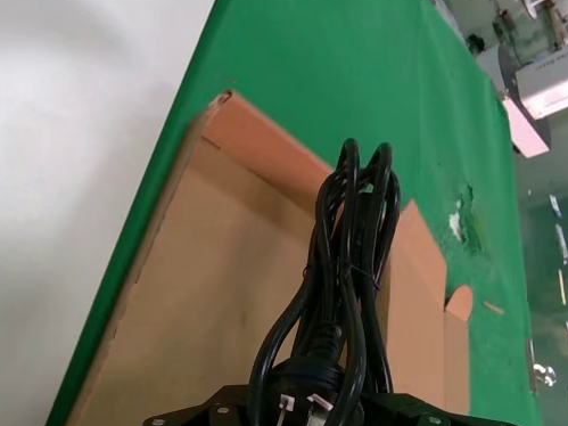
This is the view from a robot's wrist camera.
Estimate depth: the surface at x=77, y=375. About 9 in
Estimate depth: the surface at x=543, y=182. About 146 in
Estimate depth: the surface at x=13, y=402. About 8 in
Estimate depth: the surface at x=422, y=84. About 25 in
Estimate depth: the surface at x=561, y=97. About 107 in
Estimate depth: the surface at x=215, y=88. About 14 in
